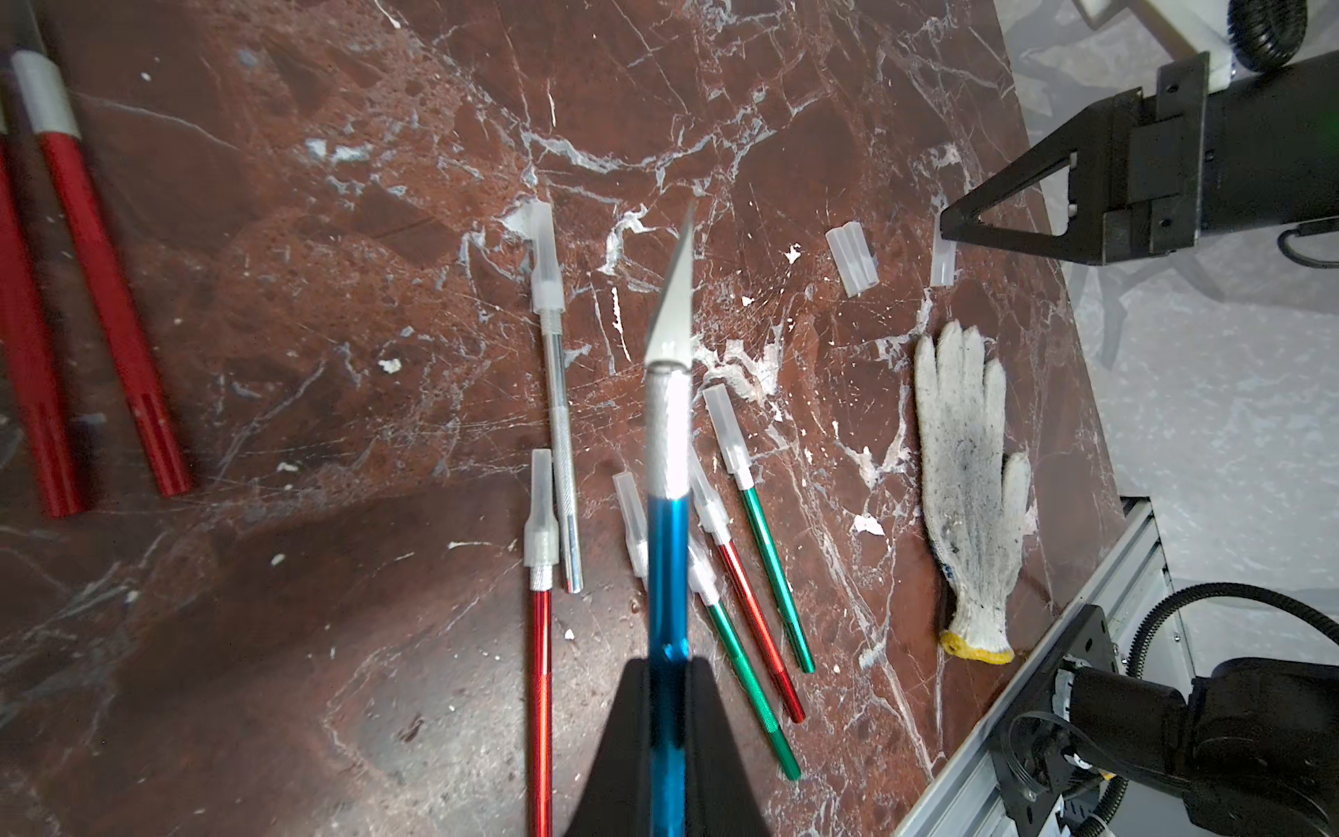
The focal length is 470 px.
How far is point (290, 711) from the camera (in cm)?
13.8
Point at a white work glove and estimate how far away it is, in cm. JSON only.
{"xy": [973, 510], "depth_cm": 33.4}
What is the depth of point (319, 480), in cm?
14.9
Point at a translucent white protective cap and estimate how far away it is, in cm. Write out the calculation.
Position in the image: (718, 396)
Edges: (714, 386), (745, 489)
Size in the image = sqrt((745 - 714)**2 + (489 - 386)**2) = 108 px
Actual size ~ 4.9 cm
Depth = focal length * actual size / size in the image = 470 * 4.9 / 108 = 21.3 cm
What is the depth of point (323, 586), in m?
0.146
